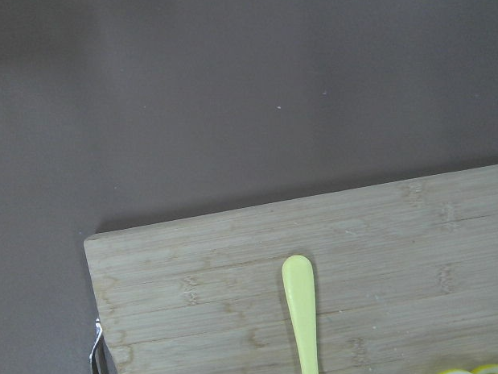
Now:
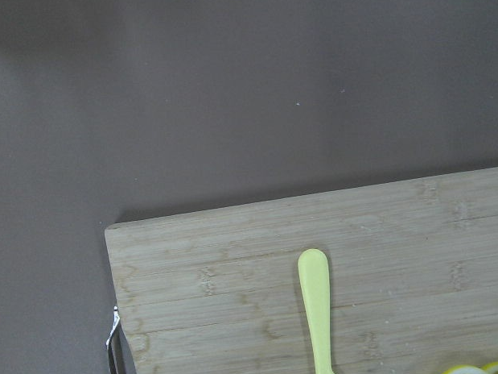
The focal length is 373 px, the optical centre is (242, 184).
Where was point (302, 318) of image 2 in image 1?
[288, 326]
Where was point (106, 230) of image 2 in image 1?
[85, 242]
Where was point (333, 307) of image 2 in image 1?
[319, 314]
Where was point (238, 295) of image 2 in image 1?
[222, 304]
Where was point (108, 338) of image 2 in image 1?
[91, 351]
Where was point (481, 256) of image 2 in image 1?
[469, 258]
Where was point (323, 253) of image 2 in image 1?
[307, 259]
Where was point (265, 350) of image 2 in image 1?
[251, 359]
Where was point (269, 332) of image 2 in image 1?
[254, 340]
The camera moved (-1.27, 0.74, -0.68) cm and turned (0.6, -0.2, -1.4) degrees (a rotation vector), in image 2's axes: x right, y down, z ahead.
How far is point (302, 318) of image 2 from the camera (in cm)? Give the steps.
Match in image 1: (288, 326)
Lens distortion: small
Without the rotation = (288, 326) rotated by (-0.6, 0.2, 1.4) degrees = (286, 332)
Parallax in x = 286 - 302 = -16 px
Pixels from centre = 286 - 242 = 44 px
Depth = (focal length * move right - pixels from centre * move ahead) / parallax = (373 * (-1.27) - 44 * (-0.68)) / (-16) = (-473.71 - (-29.92)) / (-16) = -443.79 / (-16) = 27.7 cm
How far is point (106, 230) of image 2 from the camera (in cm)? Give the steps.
Match in image 1: (85, 242)
Lens distortion: small
Without the rotation = (85, 242) rotated by (-0.6, 0.2, 1.4) degrees = (85, 242)
Parallax in x = 85 - 106 = -21 px
Pixels from centre = 85 - 242 = -157 px
Depth = (focal length * move right - pixels from centre * move ahead) / parallax = (373 * (-1.27) - (-157) * (-0.68)) / (-21) = (-473.71 - 106.76) / (-21) = -580.47 / (-21) = 27.6 cm
